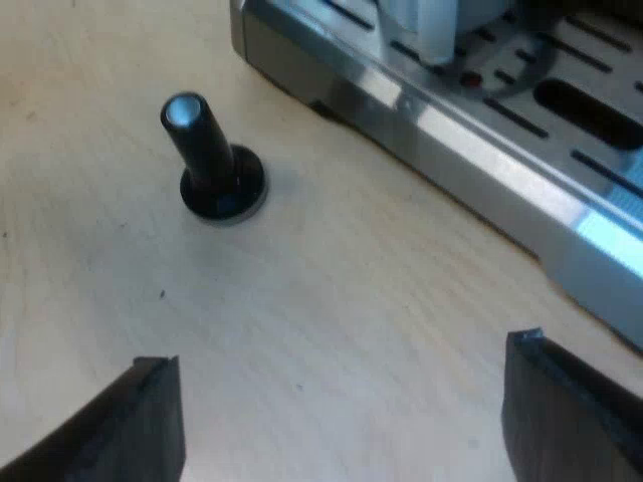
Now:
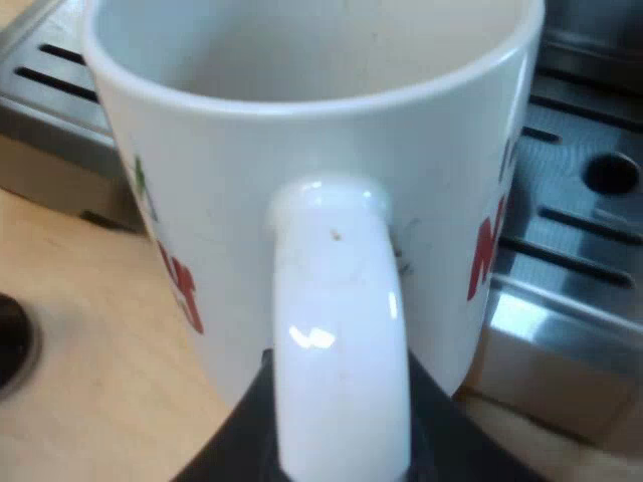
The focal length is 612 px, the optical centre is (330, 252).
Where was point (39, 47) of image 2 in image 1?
out of view
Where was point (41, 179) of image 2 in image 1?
[291, 71]
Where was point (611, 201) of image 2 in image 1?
out of view
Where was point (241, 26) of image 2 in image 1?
out of view
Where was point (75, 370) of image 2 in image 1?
[288, 214]
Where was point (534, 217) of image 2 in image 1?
out of view
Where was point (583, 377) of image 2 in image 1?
out of view
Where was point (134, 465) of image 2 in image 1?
[317, 285]
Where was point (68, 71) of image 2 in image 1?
out of view
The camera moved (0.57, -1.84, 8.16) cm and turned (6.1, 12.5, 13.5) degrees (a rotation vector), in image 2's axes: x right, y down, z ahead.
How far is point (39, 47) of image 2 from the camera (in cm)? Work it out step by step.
In image 1: out of view, so can't triangulate
Depth: about 27.0 cm
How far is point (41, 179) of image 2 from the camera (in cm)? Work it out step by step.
In image 1: (291, 71)
Lens distortion: small
With the camera's turn undone = (291, 71) rotated by (-6.1, -12.5, -13.5) degrees = (121, 163)
Parallax in x = 121 - 41 = 80 px
Pixels from centre = 121 - 330 = -209 px
Depth = (focal length * move right - pixels from centre * move ahead) / parallax = (612 * 0.57 - (-209) * 8.16) / 80 = (348.84 - (-1705.44)) / 80 = 2054.28 / 80 = 25.7 cm
